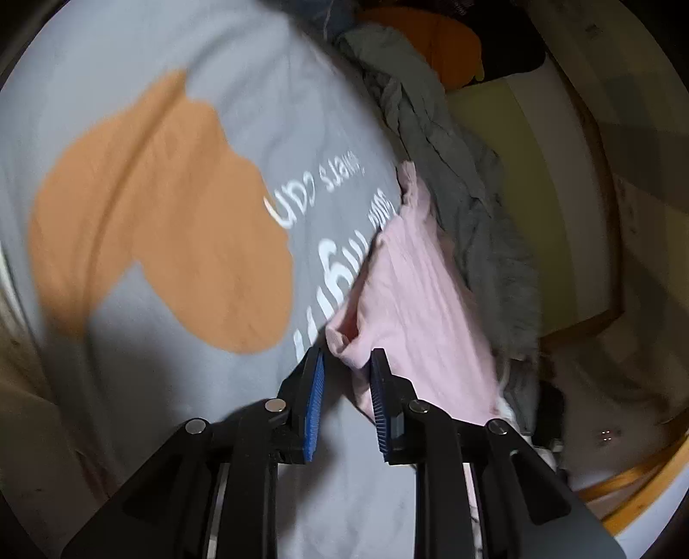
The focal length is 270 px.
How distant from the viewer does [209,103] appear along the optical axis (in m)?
0.084

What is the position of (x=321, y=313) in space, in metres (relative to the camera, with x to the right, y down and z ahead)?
(-0.009, 0.011, 0.114)

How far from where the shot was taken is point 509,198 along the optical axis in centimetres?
93.4

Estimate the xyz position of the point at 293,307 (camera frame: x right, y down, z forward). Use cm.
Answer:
(-1.9, 0.8, 10.2)

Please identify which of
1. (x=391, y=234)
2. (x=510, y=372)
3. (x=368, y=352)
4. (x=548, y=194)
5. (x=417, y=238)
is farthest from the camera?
(x=548, y=194)

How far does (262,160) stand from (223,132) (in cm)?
2.3

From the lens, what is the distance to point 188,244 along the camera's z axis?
0.240 ft

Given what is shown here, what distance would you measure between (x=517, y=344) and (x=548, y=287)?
608mm

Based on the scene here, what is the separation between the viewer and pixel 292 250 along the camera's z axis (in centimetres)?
10.8

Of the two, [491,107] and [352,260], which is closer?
[352,260]

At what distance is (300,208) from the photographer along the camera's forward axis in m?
0.119

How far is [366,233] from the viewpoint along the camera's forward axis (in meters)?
0.173

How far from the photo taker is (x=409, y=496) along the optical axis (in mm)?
133

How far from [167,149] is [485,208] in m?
0.774

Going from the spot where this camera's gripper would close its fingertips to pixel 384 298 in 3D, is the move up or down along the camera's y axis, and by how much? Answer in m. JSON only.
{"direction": "up", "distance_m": 0.029}

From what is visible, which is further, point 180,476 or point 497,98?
point 497,98

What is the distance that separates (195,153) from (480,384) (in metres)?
0.446

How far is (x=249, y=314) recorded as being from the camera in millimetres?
86

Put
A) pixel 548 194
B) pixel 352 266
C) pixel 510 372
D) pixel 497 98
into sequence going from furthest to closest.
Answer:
pixel 548 194 > pixel 497 98 > pixel 510 372 > pixel 352 266

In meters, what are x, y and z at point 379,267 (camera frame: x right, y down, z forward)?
(0.022, -0.012, 0.159)

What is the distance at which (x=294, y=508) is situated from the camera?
0.073m

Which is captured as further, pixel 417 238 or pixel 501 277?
pixel 501 277

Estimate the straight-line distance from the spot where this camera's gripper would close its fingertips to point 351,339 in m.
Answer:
0.014

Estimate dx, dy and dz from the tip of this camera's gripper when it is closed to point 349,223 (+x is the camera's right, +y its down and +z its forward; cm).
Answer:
(0.4, -7.3, 2.6)

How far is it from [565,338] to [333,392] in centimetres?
165.0

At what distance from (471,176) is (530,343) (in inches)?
24.65

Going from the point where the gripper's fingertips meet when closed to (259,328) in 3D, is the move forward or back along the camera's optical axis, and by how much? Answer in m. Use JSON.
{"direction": "back", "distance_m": 0.043}
